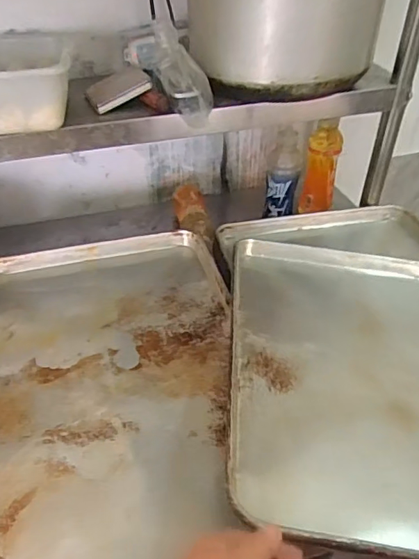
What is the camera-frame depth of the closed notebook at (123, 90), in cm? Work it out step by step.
Edges: (89, 104), (148, 73)
Physical span across the view ≈ 11.5 cm
Span in the image = √((148 − 89)² + (104 − 73)²) = 67 px
Focal length ≈ 500 px
Distance = focal length × physical span / span in the image = 500 × 11.5 / 67 = 85.8 cm
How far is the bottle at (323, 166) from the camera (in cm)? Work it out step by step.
Edges: (329, 120), (314, 212)
Physical span across the view ≈ 20.1 cm
Span in the image = √((329 − 314)² + (212 − 120)²) = 93 px
Distance = focal length × physical span / span in the image = 500 × 20.1 / 93 = 108.1 cm
